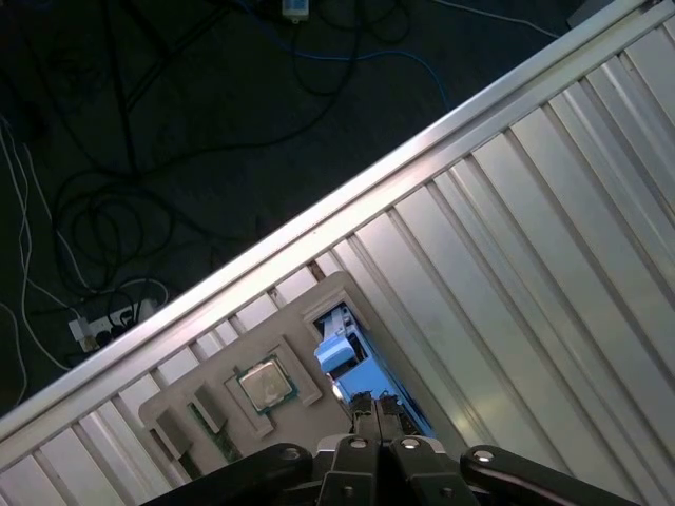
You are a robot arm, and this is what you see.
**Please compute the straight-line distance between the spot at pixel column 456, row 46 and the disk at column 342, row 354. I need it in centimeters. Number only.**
121.7

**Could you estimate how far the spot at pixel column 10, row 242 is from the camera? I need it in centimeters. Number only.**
115.0

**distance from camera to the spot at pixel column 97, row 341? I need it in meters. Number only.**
1.121

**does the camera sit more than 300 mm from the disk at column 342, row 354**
no

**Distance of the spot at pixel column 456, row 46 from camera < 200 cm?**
yes

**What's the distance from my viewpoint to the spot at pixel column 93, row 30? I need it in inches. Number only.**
44.4

